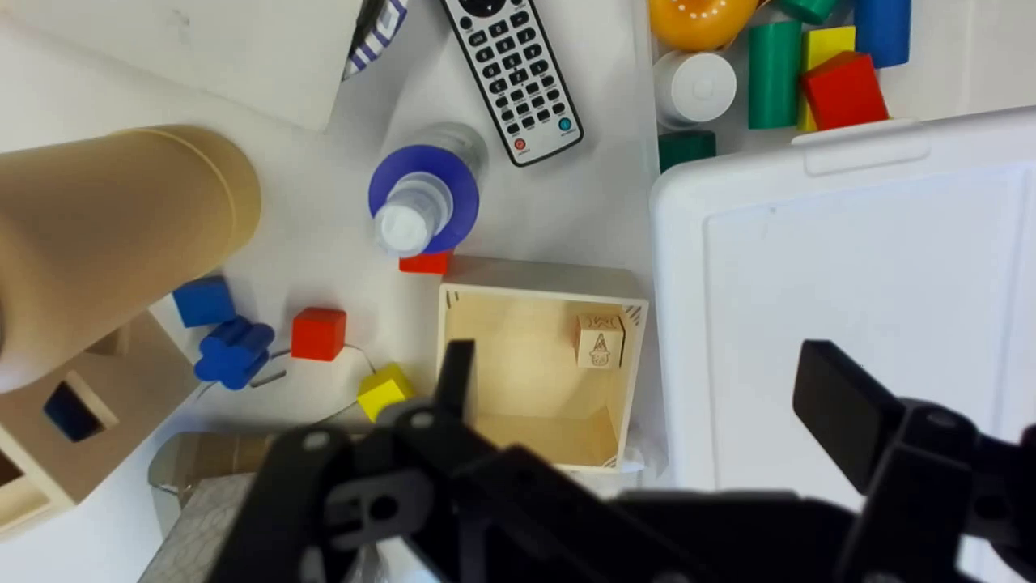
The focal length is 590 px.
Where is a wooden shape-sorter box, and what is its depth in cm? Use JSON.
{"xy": [137, 401], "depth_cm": 38.0}
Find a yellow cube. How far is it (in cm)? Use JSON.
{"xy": [384, 390], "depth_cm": 42.4}
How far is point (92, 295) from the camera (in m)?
0.245
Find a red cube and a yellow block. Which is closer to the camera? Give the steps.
Red cube: pixel (319, 334), depth ≈ 40.5 cm
Yellow block: pixel (826, 46), depth ≈ 35.4 cm
Depths: 35.4 < 40.5
Answer: yellow block
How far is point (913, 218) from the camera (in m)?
0.303
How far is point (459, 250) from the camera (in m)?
0.419
